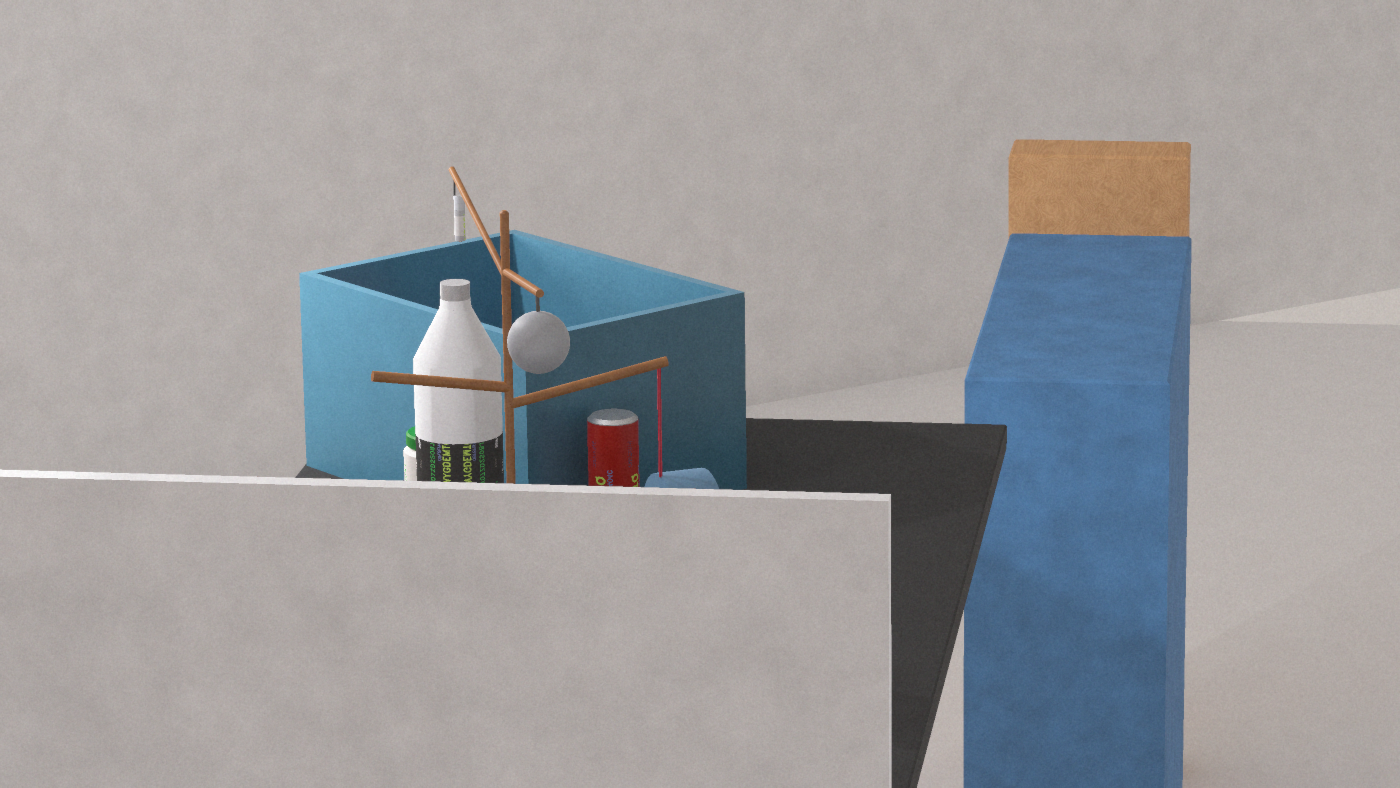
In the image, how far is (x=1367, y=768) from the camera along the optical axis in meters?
6.67

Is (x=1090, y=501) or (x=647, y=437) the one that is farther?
(x=1090, y=501)

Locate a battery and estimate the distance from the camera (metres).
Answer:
[459,218], 4.290 metres

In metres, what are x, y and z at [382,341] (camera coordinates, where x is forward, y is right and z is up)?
(4.832, -0.341, 0.056)

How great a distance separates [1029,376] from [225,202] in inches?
109.66

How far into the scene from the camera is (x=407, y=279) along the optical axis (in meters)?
5.01

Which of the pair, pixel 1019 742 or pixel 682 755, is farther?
pixel 1019 742

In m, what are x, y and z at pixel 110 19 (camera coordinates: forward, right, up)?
(7.748, -1.016, 0.646)

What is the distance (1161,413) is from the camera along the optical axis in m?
5.45

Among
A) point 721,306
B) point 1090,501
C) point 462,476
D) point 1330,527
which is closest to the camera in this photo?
point 462,476

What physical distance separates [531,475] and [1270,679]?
2.64 m

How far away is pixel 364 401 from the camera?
192.10 inches

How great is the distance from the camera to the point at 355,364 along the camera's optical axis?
4880 millimetres

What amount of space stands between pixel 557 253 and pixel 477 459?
579 mm

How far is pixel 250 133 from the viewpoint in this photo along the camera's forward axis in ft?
26.05

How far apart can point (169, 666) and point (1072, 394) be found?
6.377 feet

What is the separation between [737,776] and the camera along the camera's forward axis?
3703 millimetres

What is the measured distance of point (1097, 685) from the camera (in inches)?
218.59
